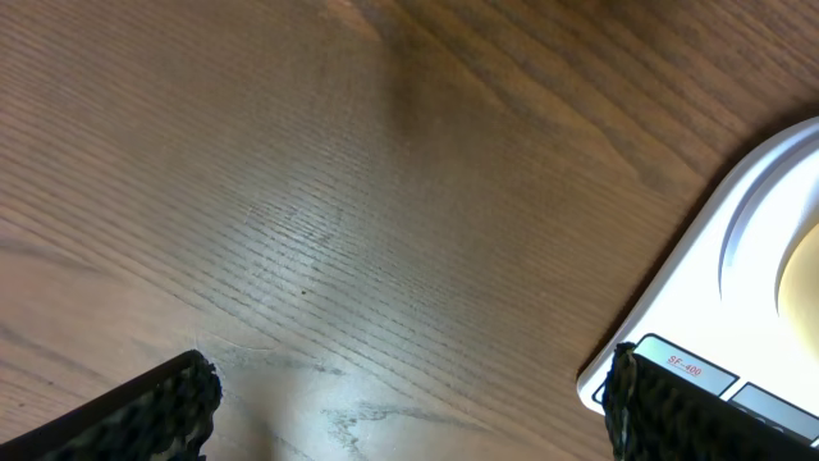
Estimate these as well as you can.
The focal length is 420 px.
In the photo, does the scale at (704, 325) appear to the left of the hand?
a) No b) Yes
a

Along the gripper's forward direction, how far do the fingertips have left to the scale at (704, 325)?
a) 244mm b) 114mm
b

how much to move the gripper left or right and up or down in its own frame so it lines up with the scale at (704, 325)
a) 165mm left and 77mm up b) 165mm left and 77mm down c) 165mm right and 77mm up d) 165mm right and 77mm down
d

